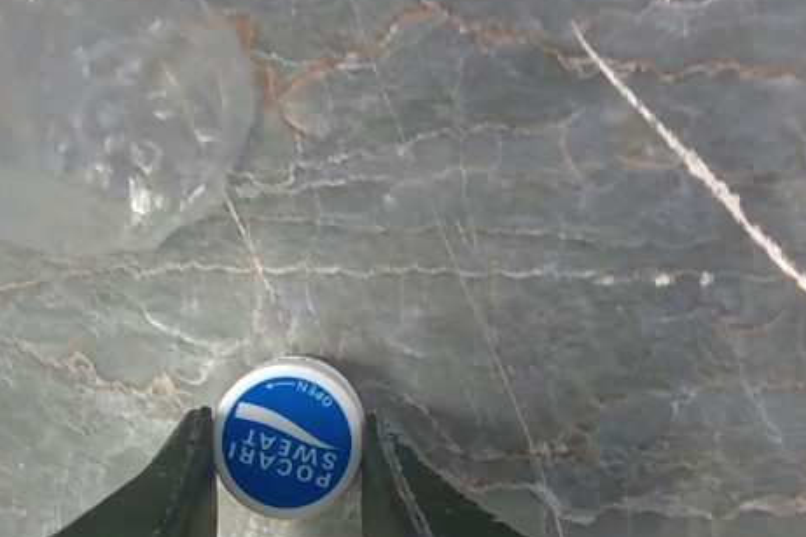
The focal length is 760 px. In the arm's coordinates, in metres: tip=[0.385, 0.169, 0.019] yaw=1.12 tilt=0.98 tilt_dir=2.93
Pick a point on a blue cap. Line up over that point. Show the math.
Blue cap: at (291, 432)
Where the gripper would land: (294, 425)
Error right in the picture ~ 0.006 m
Error up in the picture ~ -0.001 m
Picture right, in the arm's axes = (cos(yaw), sin(yaw)) = (cos(1.12), sin(1.12)) = (0.436, 0.900)
Picture up, in the arm's axes = (-sin(yaw), cos(yaw)) = (-0.900, 0.436)
Move = error right * picture right + error up * picture up = 0.006 * (0.436, 0.900) + (-0.001) * (-0.900, 0.436) = (0.004, 0.005) m
New position = tip + move = (0.385, 0.169) + (0.004, 0.005) = (0.389, 0.174) m
Length of the move = sqrt(0.004**2 + 0.005**2) = 0.006 m
Already lined up (within 0.02 m)? 0.006 < 0.02, so yes
